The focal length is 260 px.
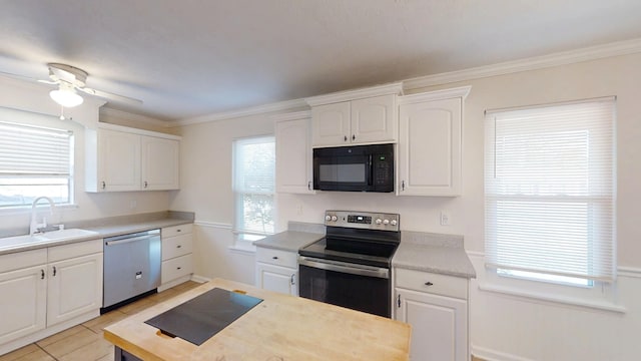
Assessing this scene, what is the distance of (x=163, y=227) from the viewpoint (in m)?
3.41

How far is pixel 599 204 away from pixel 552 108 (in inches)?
30.6

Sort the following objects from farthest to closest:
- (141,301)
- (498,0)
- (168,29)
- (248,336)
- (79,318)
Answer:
(141,301) > (79,318) > (168,29) > (498,0) > (248,336)

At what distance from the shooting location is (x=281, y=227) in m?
3.08

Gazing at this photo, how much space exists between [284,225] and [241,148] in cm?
124

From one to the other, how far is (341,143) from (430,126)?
0.76 meters

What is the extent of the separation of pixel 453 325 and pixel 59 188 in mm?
4219

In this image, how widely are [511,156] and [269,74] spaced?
85.1 inches

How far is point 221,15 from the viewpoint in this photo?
57.2 inches

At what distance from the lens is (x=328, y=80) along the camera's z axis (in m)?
2.42

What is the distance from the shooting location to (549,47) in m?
1.84

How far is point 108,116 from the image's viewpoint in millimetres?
3400

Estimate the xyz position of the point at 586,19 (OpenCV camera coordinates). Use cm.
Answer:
(157, -95, 152)

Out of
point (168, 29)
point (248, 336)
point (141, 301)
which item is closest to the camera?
point (248, 336)

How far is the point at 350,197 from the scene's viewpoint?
270cm

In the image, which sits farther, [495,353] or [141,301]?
[141,301]

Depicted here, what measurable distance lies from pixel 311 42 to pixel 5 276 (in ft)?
10.3

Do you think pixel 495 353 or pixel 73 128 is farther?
pixel 73 128

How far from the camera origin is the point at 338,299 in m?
2.02

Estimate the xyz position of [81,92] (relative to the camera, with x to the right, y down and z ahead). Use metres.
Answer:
(-2.52, -0.92, 2.71)

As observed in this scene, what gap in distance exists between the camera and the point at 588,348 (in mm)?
1884

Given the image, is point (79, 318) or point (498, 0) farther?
point (79, 318)

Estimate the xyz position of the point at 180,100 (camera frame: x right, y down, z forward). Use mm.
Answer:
(-1622, -925, 2988)
